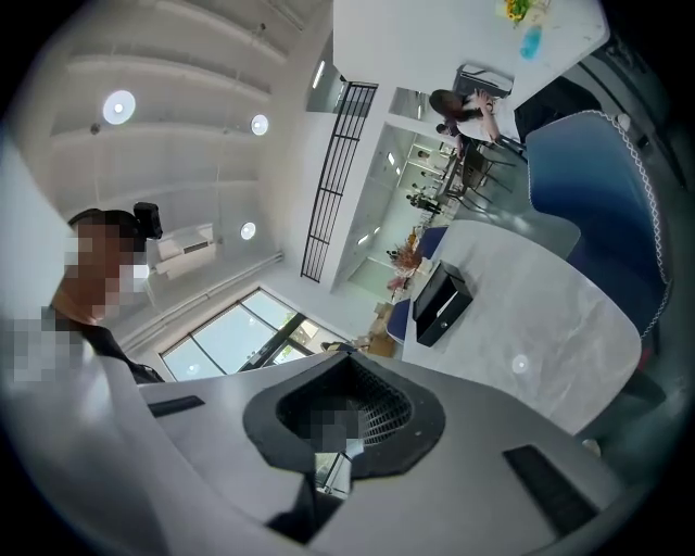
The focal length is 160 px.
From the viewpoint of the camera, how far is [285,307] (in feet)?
15.473

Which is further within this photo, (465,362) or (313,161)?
(313,161)

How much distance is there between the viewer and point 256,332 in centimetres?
376.8

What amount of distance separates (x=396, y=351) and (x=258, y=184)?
600.1 centimetres

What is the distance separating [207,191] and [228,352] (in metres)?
3.872

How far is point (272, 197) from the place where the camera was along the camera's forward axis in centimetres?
458.2

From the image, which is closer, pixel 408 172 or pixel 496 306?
pixel 496 306

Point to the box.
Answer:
(442, 303)

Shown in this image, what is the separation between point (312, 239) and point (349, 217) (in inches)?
56.00

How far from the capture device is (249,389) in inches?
2.45

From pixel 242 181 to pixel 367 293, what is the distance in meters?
5.341

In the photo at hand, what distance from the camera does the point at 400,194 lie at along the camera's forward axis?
5.090 meters

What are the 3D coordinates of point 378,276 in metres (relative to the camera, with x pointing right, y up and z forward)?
(1.085, -0.125, 6.268)

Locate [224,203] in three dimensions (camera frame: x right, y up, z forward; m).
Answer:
(-3.302, 1.823, 3.503)

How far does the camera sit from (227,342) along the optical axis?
10.746 feet

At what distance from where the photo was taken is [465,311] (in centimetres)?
42.3

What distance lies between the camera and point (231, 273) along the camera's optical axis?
4204 millimetres
